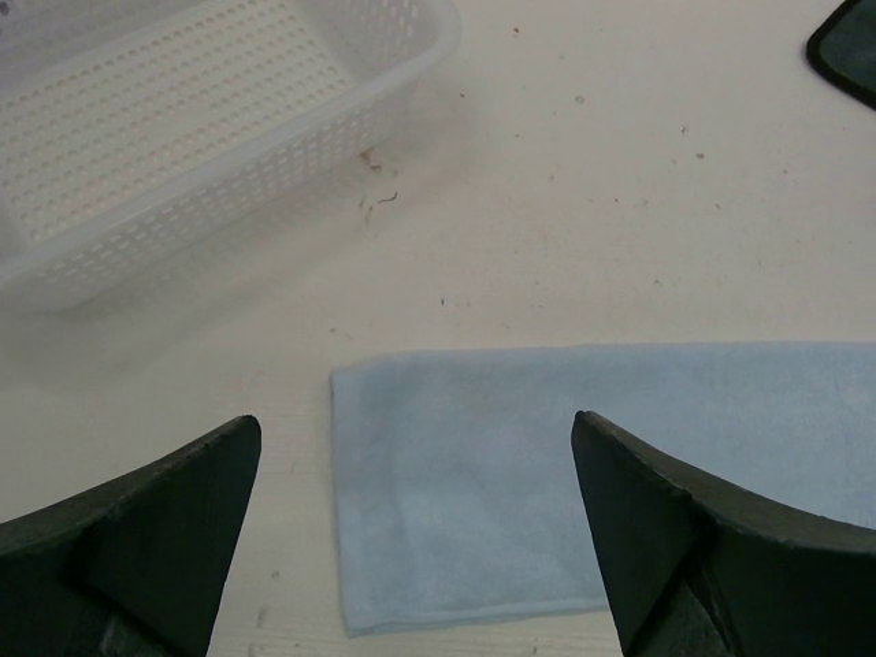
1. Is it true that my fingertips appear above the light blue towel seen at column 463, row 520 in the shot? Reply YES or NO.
YES
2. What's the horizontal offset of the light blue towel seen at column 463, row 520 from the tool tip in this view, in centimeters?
Right 1.8 centimeters
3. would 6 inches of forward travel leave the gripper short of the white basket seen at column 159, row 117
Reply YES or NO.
YES
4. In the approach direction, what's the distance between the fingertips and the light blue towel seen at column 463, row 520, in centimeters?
5.0 centimeters
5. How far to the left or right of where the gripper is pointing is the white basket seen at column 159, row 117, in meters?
Left 0.208 meters
